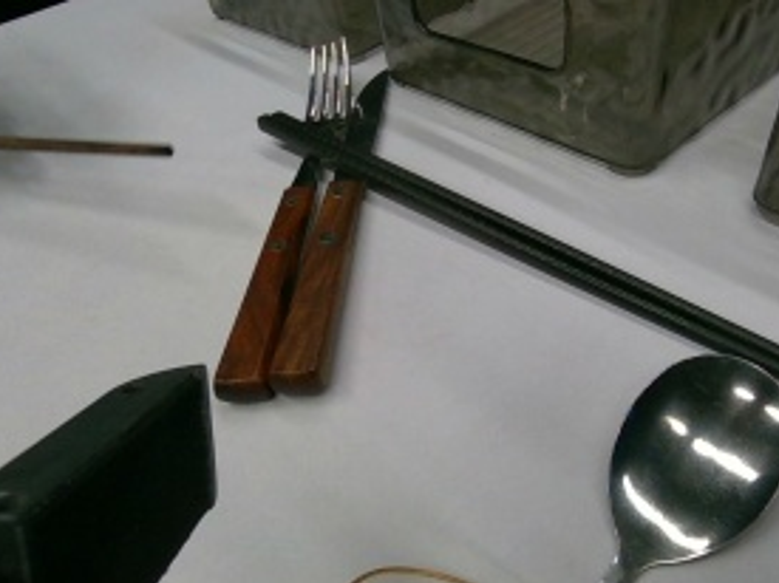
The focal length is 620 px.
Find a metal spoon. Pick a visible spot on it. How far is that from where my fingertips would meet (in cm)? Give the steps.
Where the fingertips would meet: pixel (493, 375), depth ≈ 11.2 cm
Metal spoon: pixel (701, 457), depth ≈ 13.8 cm
Forward = object depth − fingertip depth = 13.8 − 11.2 = 2.6 cm
Right of the fingertips ≈ 4.9 cm
Down from the fingertips ≈ 2.0 cm
Total distance = √(forward² + right² + down²) = √(2.6² + 4.9² + 2.0²) = 5.9 cm
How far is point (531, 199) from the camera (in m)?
0.227
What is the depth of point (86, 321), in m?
0.218
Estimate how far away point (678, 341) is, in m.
0.174
